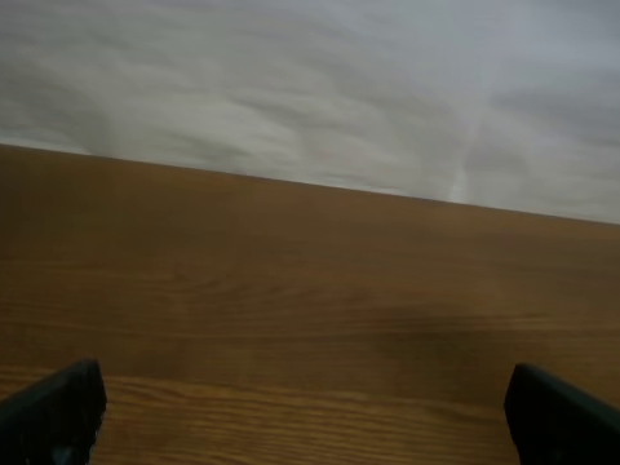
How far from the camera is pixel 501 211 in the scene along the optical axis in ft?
2.198

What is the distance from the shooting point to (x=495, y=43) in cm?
55.8

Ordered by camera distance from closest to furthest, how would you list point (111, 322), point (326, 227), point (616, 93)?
point (111, 322) → point (326, 227) → point (616, 93)

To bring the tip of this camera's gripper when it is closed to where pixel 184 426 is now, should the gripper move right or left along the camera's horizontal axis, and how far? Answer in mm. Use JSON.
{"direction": "left", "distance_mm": 80}

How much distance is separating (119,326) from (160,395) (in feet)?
0.263

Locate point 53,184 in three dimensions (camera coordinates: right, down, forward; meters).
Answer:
(-0.328, -0.062, 0.524)

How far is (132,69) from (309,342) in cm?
44.4

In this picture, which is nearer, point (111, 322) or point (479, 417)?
point (479, 417)

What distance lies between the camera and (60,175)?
548 mm

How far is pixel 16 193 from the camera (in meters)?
0.490

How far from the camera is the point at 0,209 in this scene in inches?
17.89

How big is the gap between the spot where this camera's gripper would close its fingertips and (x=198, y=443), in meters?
0.203

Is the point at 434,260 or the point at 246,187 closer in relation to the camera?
the point at 434,260

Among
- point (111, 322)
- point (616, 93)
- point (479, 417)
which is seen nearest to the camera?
point (479, 417)

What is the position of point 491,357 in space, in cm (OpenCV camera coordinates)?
(16.1, 11.0, 37.3)

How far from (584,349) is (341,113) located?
40.7cm

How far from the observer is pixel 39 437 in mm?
78

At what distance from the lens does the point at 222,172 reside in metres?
0.639

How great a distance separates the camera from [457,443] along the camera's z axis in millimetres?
291

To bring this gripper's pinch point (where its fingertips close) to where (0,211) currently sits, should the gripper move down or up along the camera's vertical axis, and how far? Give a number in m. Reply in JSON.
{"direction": "up", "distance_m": 0.060}

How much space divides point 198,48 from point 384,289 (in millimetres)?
393

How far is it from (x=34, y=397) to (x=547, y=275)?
0.556 metres

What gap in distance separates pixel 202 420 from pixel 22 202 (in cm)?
36.7

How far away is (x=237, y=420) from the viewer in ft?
0.918

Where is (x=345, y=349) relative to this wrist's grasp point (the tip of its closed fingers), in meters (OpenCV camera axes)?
(0.032, 0.062, 0.257)

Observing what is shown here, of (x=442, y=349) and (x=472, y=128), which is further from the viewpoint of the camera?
(x=472, y=128)

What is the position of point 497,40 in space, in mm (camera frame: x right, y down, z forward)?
(248, -253, 556)
